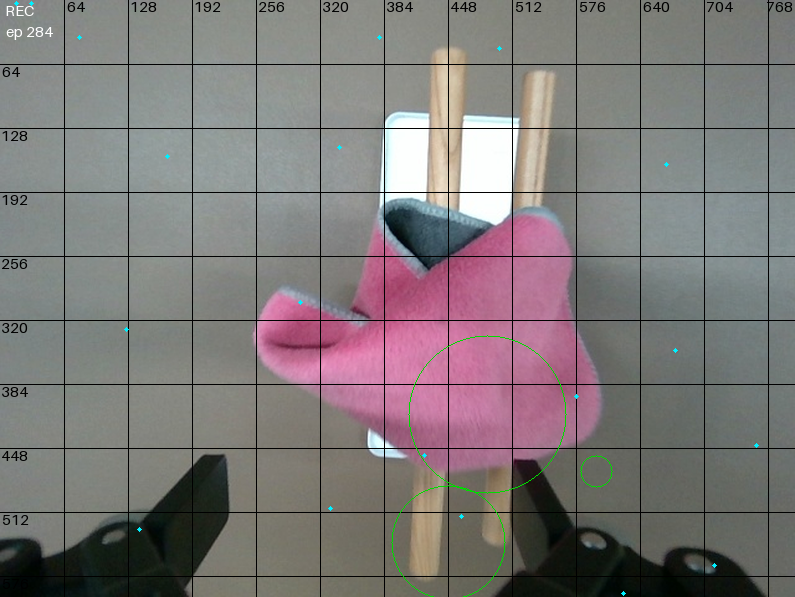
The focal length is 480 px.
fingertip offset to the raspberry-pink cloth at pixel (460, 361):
right: 34 mm, then up: 35 mm, then forward: 38 mm
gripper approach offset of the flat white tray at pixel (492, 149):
170 mm
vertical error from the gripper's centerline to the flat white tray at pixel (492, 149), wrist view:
up: 151 mm
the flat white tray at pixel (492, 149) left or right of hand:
right
